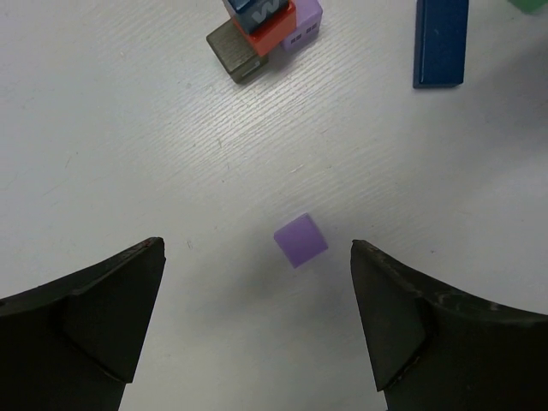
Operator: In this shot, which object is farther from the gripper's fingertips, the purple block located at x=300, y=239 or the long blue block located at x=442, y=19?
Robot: the long blue block
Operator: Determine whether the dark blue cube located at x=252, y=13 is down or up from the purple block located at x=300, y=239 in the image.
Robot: up
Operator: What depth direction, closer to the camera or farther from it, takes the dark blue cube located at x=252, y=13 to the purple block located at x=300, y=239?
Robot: farther
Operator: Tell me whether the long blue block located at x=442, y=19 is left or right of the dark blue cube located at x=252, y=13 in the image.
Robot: right
